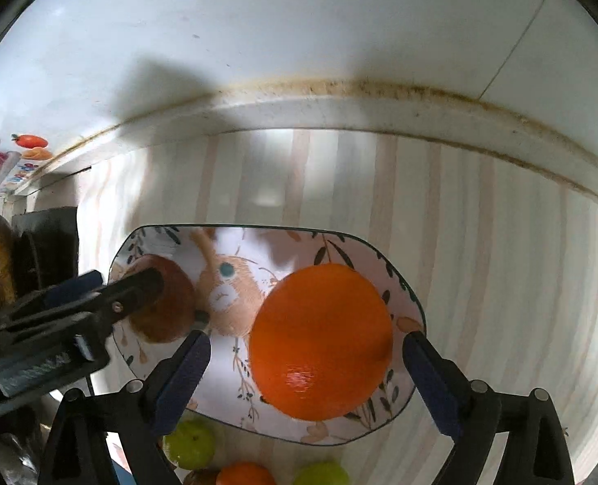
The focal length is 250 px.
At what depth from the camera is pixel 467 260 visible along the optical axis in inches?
5.99

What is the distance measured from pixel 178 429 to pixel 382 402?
0.606 ft

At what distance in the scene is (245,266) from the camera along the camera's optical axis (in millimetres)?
180

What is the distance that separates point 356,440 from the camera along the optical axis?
162 millimetres

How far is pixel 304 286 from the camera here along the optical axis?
11.4 cm

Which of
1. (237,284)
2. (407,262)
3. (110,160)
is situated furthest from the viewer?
(110,160)

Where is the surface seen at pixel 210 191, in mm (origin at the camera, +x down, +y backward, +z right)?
(-43, -200, -74)

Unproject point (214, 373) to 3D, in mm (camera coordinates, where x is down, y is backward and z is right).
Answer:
(111, -187, -74)

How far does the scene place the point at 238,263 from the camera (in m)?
0.181

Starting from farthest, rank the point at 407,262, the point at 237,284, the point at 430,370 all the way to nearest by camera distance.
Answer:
the point at 237,284, the point at 407,262, the point at 430,370

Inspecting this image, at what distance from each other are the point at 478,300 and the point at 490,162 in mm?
108

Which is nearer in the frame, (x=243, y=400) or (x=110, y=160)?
(x=243, y=400)

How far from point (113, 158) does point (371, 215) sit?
0.302 metres

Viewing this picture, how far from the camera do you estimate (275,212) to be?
0.186 m

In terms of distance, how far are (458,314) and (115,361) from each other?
0.373m

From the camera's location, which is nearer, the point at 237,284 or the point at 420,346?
the point at 420,346

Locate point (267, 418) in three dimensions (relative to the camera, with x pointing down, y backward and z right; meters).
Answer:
(0.137, -0.163, -0.026)

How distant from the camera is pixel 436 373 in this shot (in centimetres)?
7.1

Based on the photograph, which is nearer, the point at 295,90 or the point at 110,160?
the point at 295,90

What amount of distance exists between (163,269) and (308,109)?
0.478 ft

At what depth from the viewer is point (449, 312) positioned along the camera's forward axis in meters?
0.154

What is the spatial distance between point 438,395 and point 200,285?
18.0cm

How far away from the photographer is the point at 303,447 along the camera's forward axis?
0.566ft
